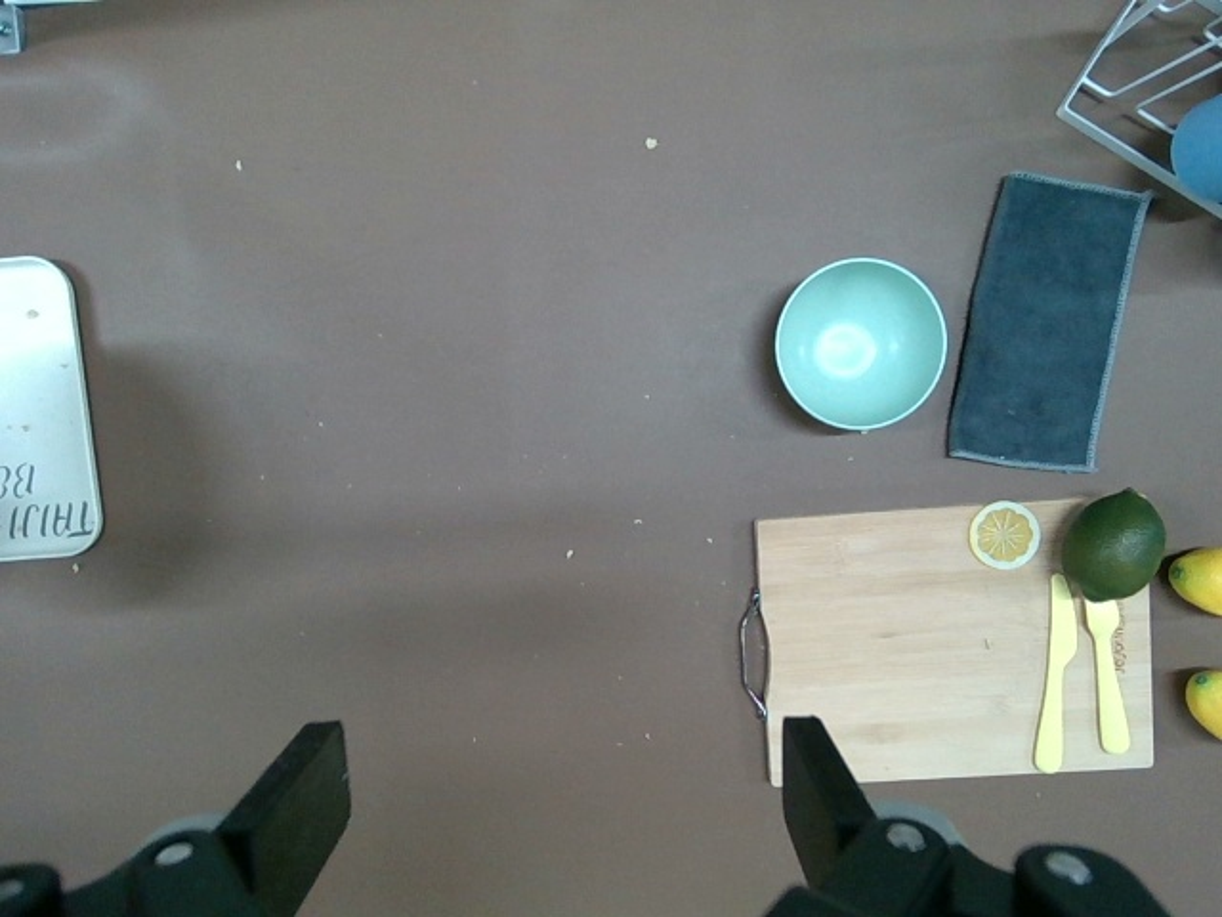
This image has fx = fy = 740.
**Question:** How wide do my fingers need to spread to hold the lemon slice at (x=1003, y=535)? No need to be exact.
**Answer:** 6 cm

